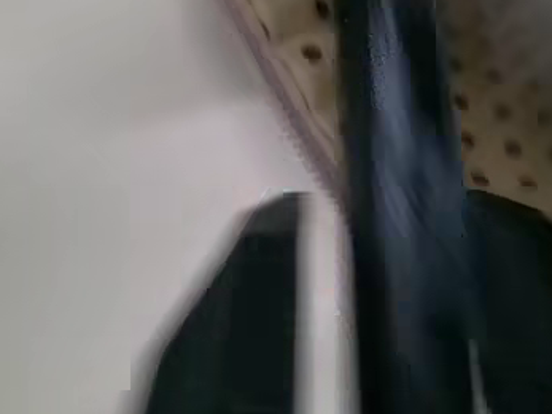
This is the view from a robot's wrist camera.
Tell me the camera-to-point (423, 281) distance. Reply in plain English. Point (423, 281) is at a depth of 0.084m.
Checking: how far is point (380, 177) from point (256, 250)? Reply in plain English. The real-world distance between point (380, 177) and point (256, 250) is approximately 0.022m.
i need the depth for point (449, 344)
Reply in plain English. Point (449, 344) has a depth from the camera of 0.082m.
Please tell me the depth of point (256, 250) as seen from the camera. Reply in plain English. Point (256, 250) has a depth from the camera of 0.082m.
